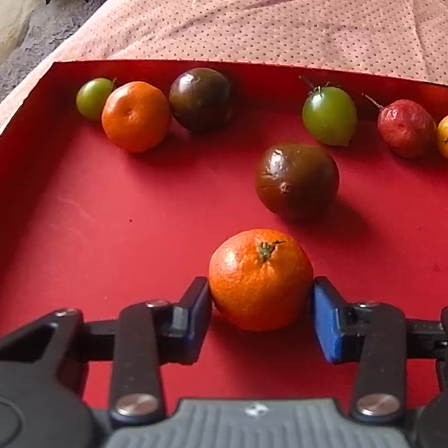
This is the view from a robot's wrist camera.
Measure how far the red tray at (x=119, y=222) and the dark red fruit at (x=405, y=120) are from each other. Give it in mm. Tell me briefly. Straight line: 163mm.
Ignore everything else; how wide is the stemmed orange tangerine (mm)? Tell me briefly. Looks like 38mm.
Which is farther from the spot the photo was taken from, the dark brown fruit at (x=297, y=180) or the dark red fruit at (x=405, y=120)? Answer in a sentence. The dark red fruit is more distant.
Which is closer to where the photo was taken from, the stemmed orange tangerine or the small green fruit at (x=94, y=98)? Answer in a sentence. The stemmed orange tangerine is in front.
